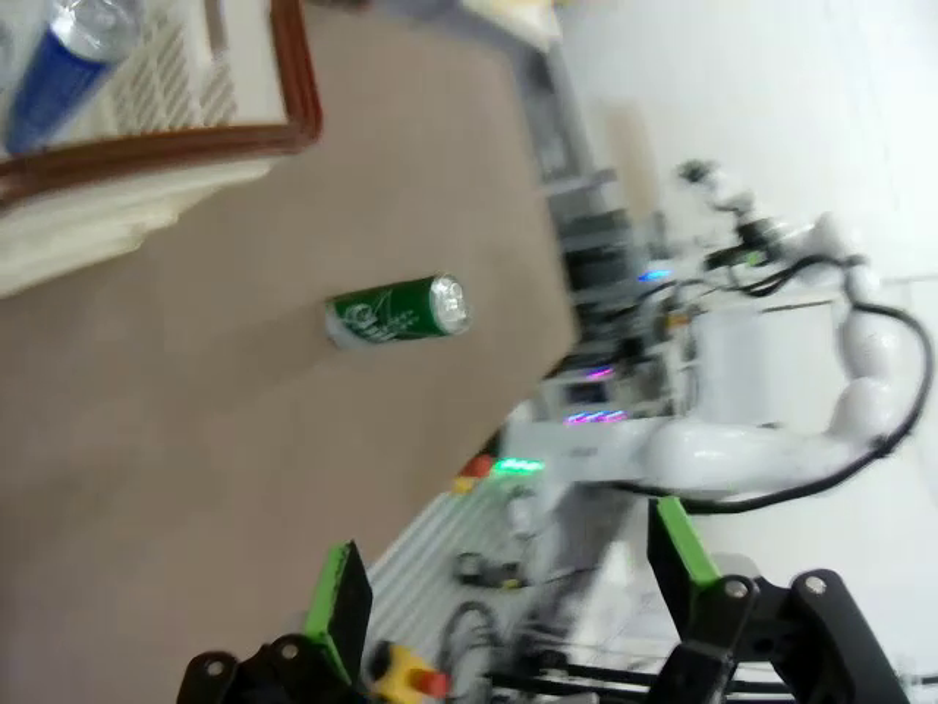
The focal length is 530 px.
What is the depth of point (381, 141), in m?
0.556
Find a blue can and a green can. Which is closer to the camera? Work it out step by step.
Blue can: pixel (90, 35), depth ≈ 16.1 cm
Green can: pixel (421, 308), depth ≈ 42.4 cm
Depths: 16.1 < 42.4
Closer: blue can
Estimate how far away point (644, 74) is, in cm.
384.3
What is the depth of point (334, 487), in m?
0.482
